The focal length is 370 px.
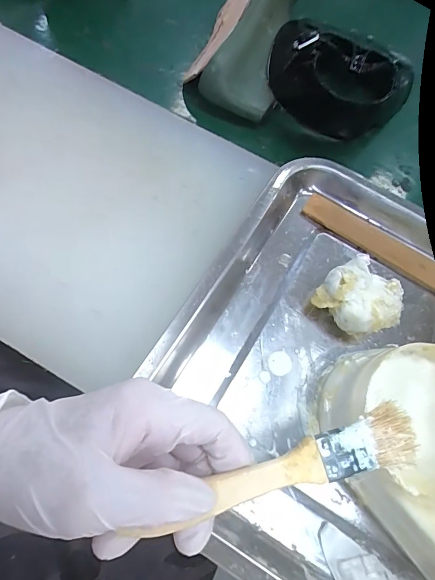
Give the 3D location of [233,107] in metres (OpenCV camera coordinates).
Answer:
(0.017, -0.192, 0.389)

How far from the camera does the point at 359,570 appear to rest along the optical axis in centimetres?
21.3

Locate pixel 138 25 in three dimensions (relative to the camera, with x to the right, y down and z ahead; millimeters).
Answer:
(-99, -331, 461)

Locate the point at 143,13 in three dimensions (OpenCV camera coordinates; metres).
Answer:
(-0.089, -0.334, 0.446)

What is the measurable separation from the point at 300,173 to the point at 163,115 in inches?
5.50

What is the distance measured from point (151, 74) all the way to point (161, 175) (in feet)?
0.88

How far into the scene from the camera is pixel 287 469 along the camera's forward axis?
176 millimetres

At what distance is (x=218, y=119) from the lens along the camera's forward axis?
398 mm

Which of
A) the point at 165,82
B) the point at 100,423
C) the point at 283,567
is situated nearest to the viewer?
the point at 100,423

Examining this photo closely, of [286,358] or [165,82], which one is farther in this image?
[165,82]

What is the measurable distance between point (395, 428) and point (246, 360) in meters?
0.11

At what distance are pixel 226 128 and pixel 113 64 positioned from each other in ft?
0.67

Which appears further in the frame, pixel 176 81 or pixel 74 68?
pixel 176 81

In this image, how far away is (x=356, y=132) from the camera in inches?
15.89

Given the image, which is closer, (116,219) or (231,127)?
(116,219)

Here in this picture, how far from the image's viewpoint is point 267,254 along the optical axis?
295 mm

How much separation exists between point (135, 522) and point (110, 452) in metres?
0.03

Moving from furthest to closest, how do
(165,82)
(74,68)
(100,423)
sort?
(165,82)
(74,68)
(100,423)

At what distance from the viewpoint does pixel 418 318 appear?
0.935ft

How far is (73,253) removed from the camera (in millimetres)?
290

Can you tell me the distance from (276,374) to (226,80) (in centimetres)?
30.0

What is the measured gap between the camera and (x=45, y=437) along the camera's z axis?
0.15m

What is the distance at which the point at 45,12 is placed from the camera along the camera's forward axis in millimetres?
481
